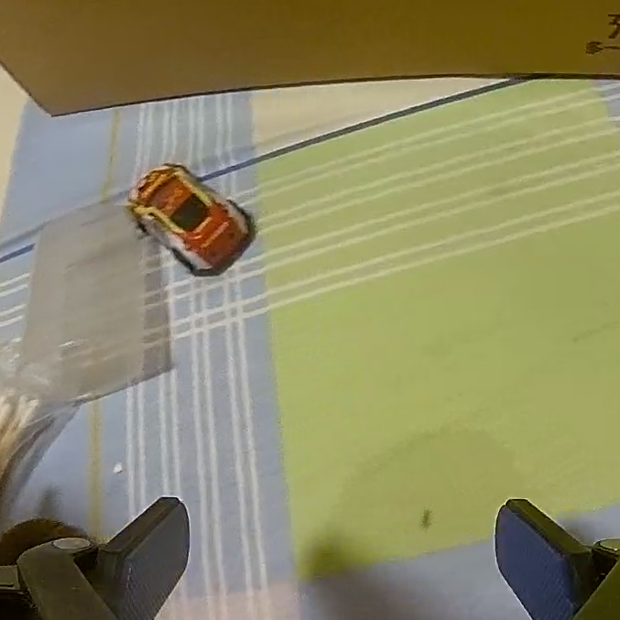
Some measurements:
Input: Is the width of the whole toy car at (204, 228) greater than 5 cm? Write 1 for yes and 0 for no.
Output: 0
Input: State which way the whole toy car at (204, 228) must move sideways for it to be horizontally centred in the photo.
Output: Right.
